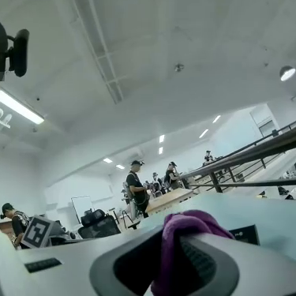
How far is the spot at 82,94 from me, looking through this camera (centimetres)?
257 cm
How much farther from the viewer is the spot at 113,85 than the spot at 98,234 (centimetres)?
144 cm
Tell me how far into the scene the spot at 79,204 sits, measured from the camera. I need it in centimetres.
382 cm
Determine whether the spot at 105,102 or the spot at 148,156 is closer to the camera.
the spot at 105,102
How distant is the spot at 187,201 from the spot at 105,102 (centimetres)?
309 cm
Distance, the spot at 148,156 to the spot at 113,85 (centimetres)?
367 cm
